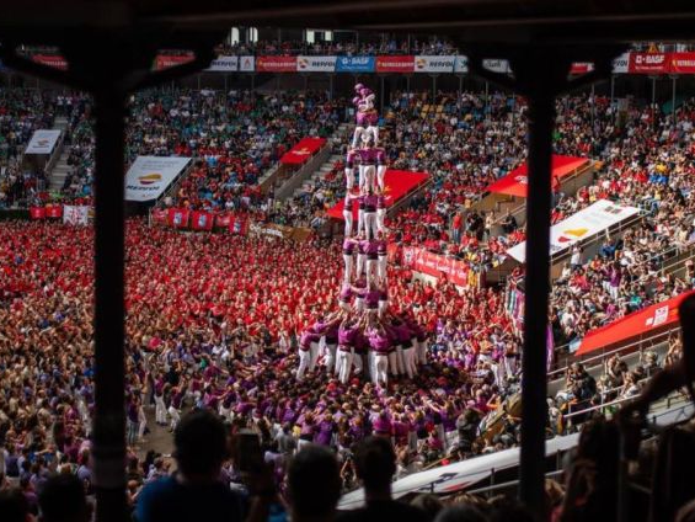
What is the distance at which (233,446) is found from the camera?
513 cm

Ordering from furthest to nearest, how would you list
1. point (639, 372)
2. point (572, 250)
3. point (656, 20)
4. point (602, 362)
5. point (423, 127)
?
point (423, 127) > point (572, 250) > point (602, 362) > point (639, 372) > point (656, 20)

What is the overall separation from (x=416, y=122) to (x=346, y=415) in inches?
1409

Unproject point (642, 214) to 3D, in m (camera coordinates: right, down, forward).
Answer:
(8.71, -1.36, 31.69)

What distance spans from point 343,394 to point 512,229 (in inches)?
723

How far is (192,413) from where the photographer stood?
15.3ft

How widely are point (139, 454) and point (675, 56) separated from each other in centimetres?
2885

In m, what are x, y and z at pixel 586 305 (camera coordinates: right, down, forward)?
(5.54, 1.04, 24.89)

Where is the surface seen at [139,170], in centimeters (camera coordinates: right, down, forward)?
(-1070, -465, 5438)

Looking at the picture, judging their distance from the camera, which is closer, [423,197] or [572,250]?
[572,250]

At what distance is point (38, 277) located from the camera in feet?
112

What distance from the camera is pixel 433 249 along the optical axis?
3581cm

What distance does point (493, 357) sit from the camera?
22540 millimetres

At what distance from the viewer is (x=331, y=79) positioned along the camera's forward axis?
57598mm

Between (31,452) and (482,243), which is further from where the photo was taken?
(482,243)

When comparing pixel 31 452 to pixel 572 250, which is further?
pixel 572 250

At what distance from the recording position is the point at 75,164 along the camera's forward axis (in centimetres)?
5728

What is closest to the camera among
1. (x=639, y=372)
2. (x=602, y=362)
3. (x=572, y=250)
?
(x=639, y=372)

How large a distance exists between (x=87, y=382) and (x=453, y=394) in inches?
286

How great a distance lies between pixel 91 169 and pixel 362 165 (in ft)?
120

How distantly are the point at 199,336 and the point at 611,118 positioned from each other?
24318mm

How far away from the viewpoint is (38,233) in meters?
42.8

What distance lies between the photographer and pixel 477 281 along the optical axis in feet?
104
